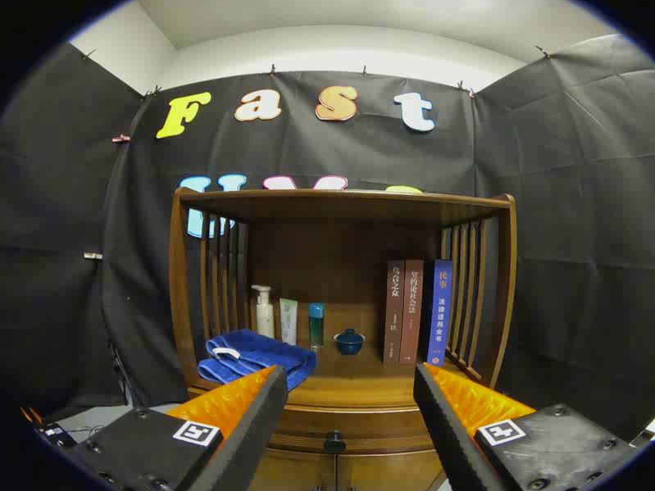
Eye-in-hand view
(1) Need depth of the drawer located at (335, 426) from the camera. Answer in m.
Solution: Approximately 0.350 meters.
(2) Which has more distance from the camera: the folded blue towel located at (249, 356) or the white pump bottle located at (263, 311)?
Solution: It's the white pump bottle.
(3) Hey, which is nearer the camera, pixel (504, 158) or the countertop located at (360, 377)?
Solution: Going with the countertop located at (360, 377).
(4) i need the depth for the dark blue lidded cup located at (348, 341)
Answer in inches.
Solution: 22.9 inches.
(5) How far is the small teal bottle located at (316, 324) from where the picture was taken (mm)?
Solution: Roughly 626 millimeters from the viewpoint.
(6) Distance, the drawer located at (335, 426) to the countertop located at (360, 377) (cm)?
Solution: It comes to 14.0 centimeters.
